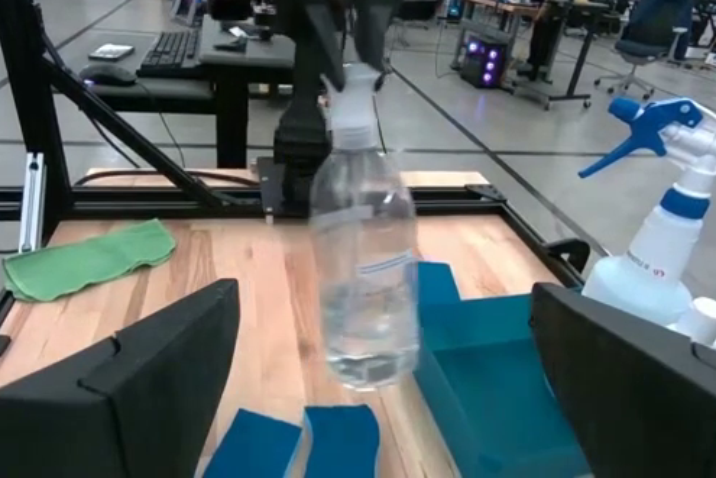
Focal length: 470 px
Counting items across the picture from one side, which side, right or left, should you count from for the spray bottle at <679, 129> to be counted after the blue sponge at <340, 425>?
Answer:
left
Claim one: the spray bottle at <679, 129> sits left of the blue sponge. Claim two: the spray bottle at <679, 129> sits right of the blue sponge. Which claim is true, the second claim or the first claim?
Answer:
the second claim
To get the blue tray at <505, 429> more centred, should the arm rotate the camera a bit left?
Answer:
no
